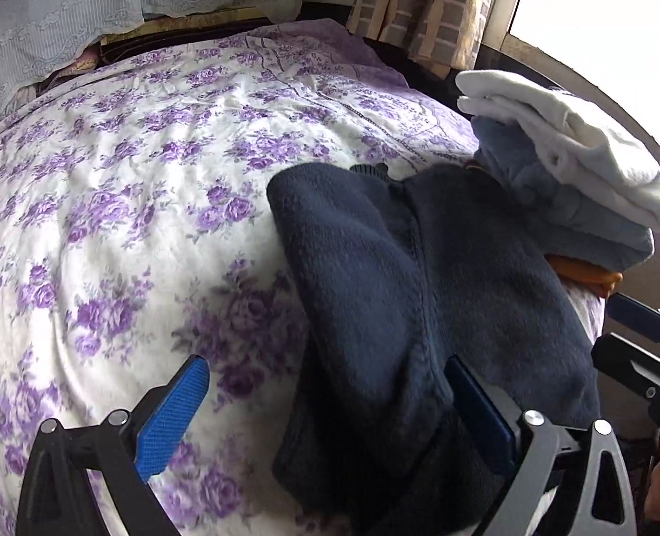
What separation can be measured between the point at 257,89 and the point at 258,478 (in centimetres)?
43.4

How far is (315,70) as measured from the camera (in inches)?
16.63

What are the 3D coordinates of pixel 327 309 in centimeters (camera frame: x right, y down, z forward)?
(-0.1, 1.4, 9.5)

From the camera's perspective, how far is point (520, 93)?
0.505 ft

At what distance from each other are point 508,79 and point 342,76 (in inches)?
13.29

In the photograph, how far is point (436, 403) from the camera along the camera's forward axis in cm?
8.1

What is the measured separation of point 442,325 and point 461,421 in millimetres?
43

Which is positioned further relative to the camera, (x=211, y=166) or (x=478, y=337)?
(x=211, y=166)

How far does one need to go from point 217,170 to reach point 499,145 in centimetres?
24.4

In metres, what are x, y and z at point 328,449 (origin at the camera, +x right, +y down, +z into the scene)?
(0.000, 0.063, 0.085)

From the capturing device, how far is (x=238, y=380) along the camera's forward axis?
120 mm

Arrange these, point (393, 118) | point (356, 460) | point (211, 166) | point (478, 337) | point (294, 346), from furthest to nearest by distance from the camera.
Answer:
point (393, 118) → point (211, 166) → point (294, 346) → point (478, 337) → point (356, 460)

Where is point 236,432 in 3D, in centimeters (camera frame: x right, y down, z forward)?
(-4.1, 7.1, 10.5)

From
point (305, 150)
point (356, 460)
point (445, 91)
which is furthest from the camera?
point (445, 91)

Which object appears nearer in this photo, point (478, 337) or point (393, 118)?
point (478, 337)

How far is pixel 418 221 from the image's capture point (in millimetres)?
154

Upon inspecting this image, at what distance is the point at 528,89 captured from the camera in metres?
0.144

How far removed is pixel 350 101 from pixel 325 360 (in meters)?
0.376

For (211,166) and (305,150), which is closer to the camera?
(211,166)

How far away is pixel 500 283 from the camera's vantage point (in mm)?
126

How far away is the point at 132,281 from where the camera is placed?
136mm

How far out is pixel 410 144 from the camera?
0.939 ft

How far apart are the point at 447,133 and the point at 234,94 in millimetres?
299
